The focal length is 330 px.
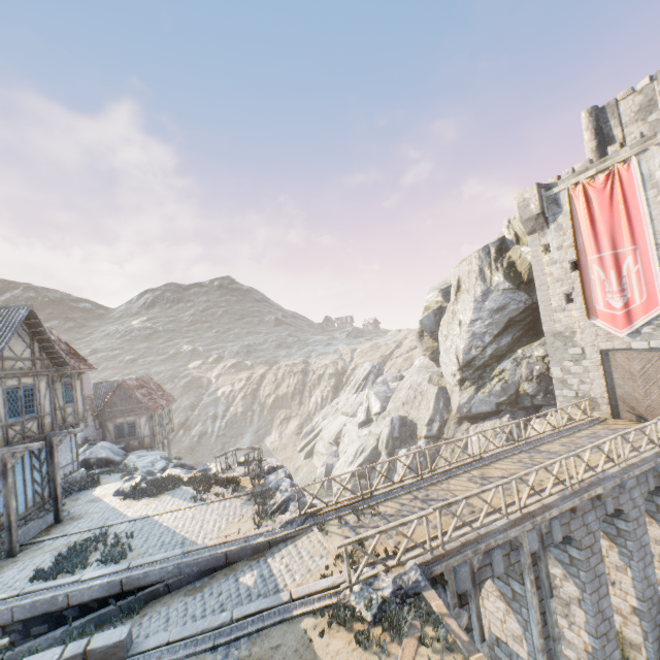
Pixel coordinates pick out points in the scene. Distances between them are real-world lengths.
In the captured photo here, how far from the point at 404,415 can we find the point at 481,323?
1354cm

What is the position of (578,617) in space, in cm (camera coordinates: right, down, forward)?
(901, 1044, 1199)

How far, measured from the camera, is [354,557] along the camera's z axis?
966 centimetres

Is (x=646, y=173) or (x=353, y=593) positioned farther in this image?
(x=646, y=173)

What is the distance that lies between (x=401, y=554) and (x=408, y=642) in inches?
83.6

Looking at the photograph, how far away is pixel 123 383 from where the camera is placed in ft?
90.2

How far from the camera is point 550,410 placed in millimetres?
17766

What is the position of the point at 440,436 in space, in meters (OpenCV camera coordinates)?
(10.12, 9.74, 30.12)

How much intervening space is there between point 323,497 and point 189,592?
25.5 metres

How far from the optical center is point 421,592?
810 centimetres

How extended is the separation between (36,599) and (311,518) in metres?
8.43

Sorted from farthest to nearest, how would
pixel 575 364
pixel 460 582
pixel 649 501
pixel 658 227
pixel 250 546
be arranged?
1. pixel 575 364
2. pixel 658 227
3. pixel 649 501
4. pixel 250 546
5. pixel 460 582

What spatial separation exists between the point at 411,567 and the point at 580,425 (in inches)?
594

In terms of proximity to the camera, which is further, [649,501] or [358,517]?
[649,501]

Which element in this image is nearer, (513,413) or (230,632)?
(230,632)

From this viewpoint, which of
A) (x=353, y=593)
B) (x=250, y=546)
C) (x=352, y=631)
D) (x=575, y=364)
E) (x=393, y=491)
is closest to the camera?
(x=352, y=631)

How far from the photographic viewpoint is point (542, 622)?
34.8 feet

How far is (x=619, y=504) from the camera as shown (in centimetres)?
1271

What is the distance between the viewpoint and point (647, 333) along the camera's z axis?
16.9 m

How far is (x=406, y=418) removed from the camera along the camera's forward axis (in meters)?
34.4

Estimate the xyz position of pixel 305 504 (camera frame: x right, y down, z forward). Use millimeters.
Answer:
(-986, 7114, 13430)

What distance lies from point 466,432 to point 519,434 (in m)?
5.07

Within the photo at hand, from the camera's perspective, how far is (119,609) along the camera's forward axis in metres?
10.2
